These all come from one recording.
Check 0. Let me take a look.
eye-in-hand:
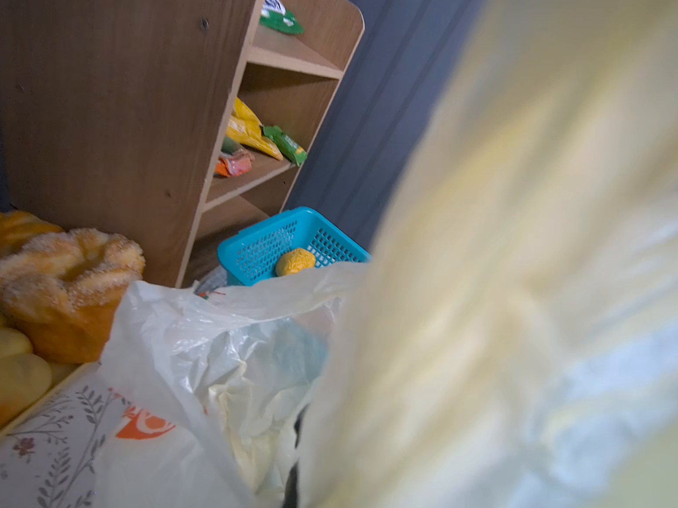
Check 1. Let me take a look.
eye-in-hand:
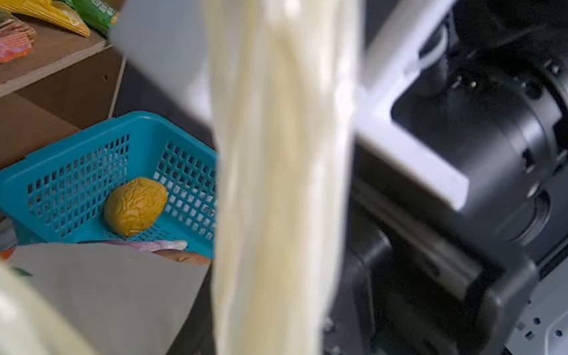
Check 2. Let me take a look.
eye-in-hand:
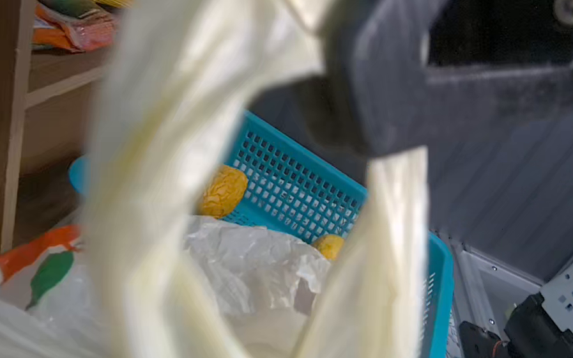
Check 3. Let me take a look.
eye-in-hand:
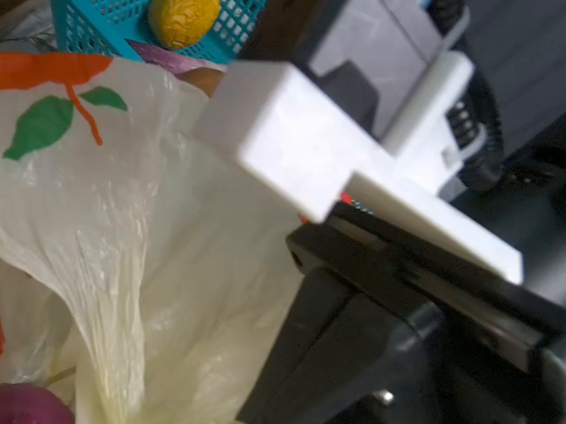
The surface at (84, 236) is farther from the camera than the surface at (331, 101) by 4.8 centimeters.
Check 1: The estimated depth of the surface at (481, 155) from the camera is 15.0 centimeters.
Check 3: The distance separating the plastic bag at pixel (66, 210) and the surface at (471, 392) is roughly 13.9 centimeters.
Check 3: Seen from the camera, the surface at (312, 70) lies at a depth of 8.5 centimeters.
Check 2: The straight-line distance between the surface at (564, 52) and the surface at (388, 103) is 5.5 centimeters.
